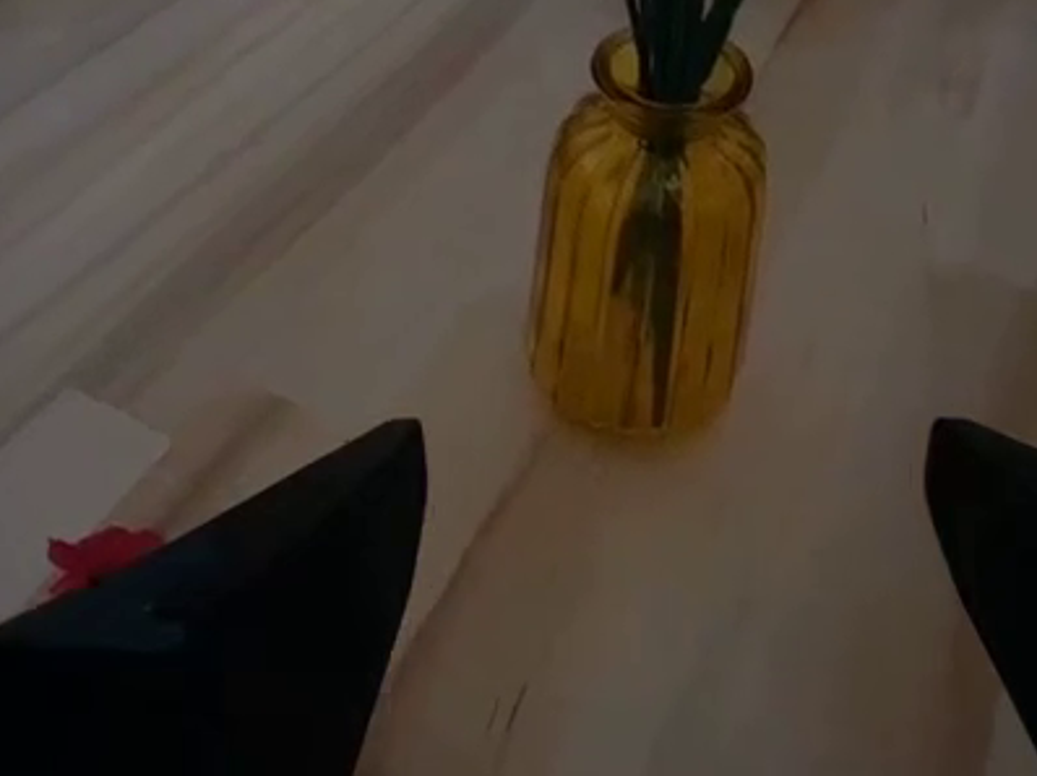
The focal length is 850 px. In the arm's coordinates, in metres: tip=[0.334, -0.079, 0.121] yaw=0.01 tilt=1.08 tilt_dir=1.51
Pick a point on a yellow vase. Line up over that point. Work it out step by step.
Yellow vase: pixel (655, 194)
Spot straight below the gripper: (585, 739)
Offset right in the picture ≈ 0.007 m
Offset up in the picture ≈ 0.099 m
Picture right, in the arm's axes = (cos(yaw), sin(yaw)) = (cos(0.01), sin(0.01)) = (1.000, 0.010)
Picture up, in the arm's axes = (-sin(yaw), cos(yaw)) = (-0.010, 1.000)
Move = offset right × picture right + offset up × picture up = 0.007 × (1.000, 0.010) + 0.099 × (-0.010, 1.000) = (0.006, 0.099) m
Target = tip + move = (0.334, -0.079) + (0.006, 0.099) = (0.340, 0.020) m
Length of the move = √(0.006² + 0.099²) = 0.099 m
Already lined up (within 0.02 m)? 0.099 ≥ 0.02, so no
